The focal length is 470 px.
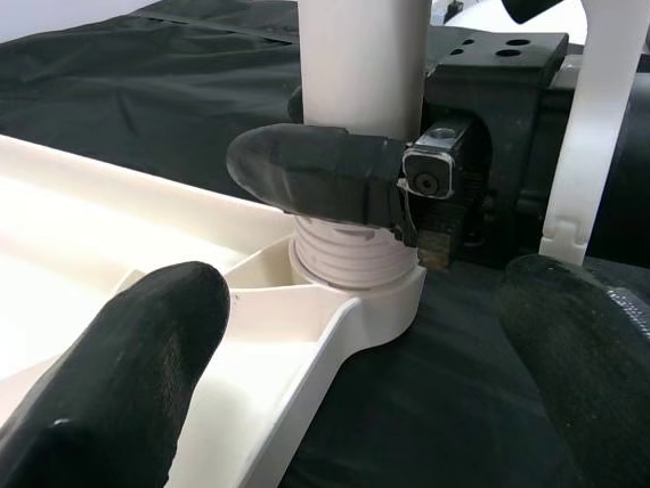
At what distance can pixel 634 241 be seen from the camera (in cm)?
10.1

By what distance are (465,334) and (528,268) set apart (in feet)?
0.33

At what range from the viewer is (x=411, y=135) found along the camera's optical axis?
0.13 meters

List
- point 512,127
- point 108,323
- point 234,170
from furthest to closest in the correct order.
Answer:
point 234,170 > point 512,127 > point 108,323

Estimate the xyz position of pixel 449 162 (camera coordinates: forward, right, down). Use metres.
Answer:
(0.092, 0.025, -0.016)

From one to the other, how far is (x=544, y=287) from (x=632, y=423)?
1.04 inches

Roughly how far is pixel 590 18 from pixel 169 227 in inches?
7.09

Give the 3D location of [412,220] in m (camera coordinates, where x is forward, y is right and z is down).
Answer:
(0.109, 0.021, -0.006)

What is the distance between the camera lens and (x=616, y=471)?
0.06m

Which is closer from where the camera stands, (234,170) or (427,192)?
(427,192)

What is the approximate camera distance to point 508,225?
0.355 ft

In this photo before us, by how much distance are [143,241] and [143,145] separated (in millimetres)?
141

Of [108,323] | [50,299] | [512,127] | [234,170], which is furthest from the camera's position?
[50,299]

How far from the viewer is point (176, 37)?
1.827ft

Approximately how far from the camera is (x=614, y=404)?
2.49 inches

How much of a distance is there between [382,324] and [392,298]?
1.3 cm

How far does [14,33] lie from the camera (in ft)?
1.48

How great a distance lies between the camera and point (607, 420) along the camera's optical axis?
6.4 centimetres

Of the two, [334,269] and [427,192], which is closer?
[427,192]

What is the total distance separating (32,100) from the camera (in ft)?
1.37

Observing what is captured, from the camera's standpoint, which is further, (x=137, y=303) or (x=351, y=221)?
(x=351, y=221)

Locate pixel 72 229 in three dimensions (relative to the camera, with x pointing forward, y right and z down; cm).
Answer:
(22.3, -12.4, -0.7)

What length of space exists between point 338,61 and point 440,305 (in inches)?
4.48
